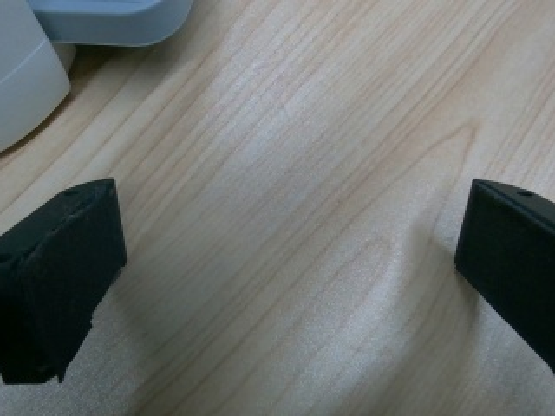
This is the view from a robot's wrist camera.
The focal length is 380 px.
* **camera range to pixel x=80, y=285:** 7.2 centimeters
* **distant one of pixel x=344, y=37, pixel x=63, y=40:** Pixel x=344, y=37
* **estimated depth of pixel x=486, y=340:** 9.5 centimeters
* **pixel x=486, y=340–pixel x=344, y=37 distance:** 10.4 centimeters
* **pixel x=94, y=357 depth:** 8.9 centimeters
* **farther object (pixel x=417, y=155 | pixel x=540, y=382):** Pixel x=417, y=155
